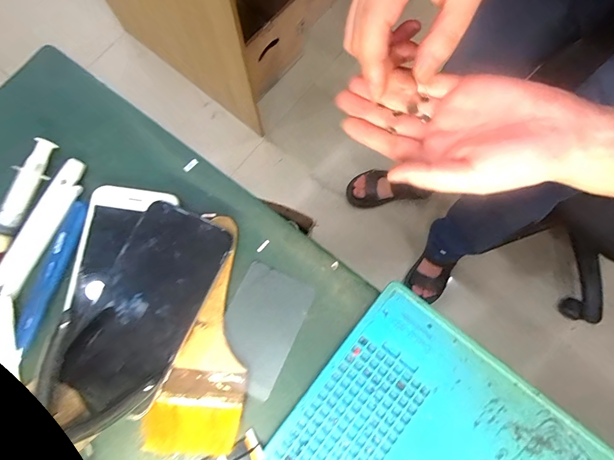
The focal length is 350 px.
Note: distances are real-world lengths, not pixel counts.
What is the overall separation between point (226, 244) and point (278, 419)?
0.132 metres

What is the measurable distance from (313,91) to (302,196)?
35.8 centimetres

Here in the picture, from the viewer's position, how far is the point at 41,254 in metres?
0.265

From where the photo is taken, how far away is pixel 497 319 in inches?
41.60

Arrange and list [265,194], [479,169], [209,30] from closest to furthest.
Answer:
1. [479,169]
2. [209,30]
3. [265,194]

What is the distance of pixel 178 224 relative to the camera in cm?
26.1

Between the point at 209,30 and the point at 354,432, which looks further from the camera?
the point at 209,30

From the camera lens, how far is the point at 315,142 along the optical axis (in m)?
1.110

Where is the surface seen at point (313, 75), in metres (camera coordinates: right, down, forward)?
(0.022, -0.510, 1.159)

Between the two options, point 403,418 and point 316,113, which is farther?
point 316,113

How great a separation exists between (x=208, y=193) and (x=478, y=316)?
1.041 metres

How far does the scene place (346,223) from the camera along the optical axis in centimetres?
106.8

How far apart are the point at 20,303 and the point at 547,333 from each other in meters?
1.195

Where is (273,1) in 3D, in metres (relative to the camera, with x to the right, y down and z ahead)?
(-0.099, -0.684, 1.055)

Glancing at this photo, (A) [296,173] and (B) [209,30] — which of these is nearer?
(B) [209,30]

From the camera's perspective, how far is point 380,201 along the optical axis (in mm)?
1055

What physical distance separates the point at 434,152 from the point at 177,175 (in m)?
0.201

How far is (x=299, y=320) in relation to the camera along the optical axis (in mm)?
264

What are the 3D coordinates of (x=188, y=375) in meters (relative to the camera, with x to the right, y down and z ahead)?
(-0.084, 0.103, 0.250)

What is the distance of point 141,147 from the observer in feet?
0.951

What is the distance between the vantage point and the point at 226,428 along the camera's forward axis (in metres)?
0.244

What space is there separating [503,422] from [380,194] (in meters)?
0.817

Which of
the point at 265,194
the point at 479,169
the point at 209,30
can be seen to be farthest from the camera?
the point at 265,194
